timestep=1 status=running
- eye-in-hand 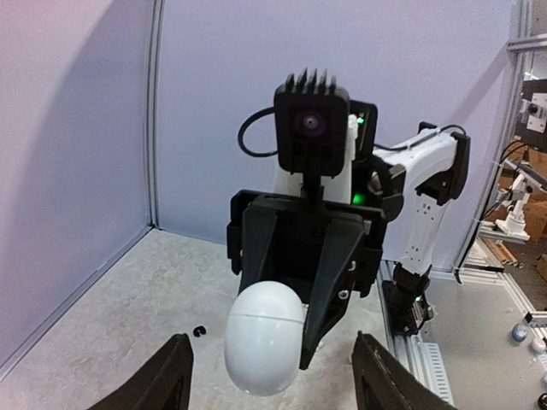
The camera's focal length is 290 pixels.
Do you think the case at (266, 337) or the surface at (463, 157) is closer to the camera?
the case at (266, 337)

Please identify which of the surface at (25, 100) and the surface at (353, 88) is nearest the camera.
the surface at (25, 100)

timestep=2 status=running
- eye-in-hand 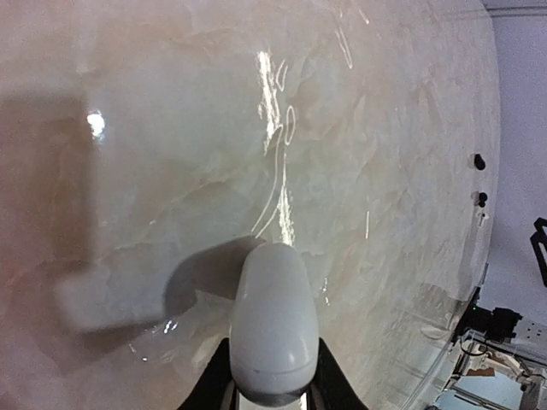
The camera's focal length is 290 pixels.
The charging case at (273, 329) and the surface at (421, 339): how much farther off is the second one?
27.3 cm

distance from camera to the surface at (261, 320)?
7.2 cm

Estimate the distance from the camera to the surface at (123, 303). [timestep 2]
9.0 cm

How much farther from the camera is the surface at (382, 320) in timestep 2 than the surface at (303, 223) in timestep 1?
5.9 cm

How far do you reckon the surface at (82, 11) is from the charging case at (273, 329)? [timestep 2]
10.9 cm

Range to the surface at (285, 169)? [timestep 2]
12.6 cm

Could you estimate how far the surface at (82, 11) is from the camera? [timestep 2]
6.4 cm

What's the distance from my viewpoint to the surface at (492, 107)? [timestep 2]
44.1 cm

